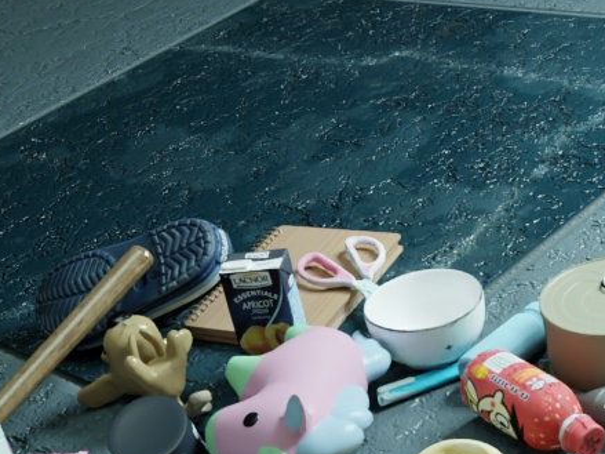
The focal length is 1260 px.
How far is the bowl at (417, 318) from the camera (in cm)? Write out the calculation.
Opposite edges: (363, 317), (486, 317)
Physical span ~ 11.6 cm
Span in the image = 486 - 363 = 123 px
Depth = focal length * physical span / span in the image = 1260 * 11.6 / 123 = 118.8 cm
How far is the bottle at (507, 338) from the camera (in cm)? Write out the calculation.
Opposite edges: (461, 372), (540, 311)
Physical span ~ 9.2 cm
Span in the image = sqrt((540 - 461)**2 + (372 - 311)**2) = 100 px
Depth = focal length * physical span / span in the image = 1260 * 9.2 / 100 = 115.9 cm
